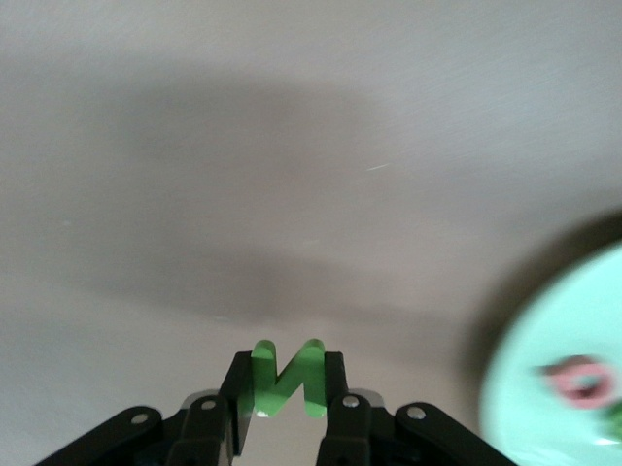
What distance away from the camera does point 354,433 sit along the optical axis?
98 mm

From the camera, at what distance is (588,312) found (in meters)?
0.200

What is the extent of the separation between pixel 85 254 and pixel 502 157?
23.0cm

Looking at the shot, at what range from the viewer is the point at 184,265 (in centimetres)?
21.1

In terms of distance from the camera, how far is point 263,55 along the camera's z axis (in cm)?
17.4

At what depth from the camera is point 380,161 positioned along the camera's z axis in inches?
7.32

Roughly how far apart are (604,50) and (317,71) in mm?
127

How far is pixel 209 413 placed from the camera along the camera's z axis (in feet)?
0.365

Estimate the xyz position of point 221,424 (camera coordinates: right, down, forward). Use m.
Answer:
(-0.026, 0.054, 0.106)

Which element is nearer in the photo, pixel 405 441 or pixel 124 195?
pixel 405 441

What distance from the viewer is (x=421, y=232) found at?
19.6 cm

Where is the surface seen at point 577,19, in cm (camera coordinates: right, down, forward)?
(11.4, -9.3, 16.2)

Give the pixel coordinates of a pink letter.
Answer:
(583, 380)

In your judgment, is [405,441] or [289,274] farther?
[289,274]

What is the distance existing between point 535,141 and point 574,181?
0.029 m

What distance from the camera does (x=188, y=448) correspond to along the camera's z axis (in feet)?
0.294

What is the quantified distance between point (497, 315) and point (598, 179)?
3.34 inches

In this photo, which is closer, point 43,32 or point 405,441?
point 405,441
